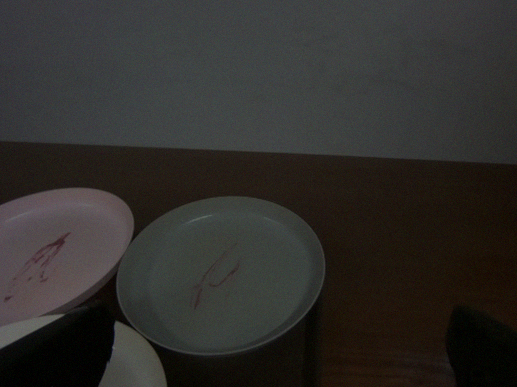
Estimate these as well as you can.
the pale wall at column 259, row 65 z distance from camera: 0.57 metres.
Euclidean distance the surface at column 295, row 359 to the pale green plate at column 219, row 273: 0.11 metres.
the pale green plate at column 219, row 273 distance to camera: 0.34 metres.
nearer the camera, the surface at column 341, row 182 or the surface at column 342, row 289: The surface at column 342, row 289.
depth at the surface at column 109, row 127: 0.65 metres.
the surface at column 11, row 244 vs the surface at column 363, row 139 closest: The surface at column 11, row 244.
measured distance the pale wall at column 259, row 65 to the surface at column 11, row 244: 0.42 metres.
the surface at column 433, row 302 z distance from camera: 0.32 metres.
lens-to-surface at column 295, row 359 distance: 0.27 metres.
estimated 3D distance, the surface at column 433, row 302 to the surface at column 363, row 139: 0.35 metres.
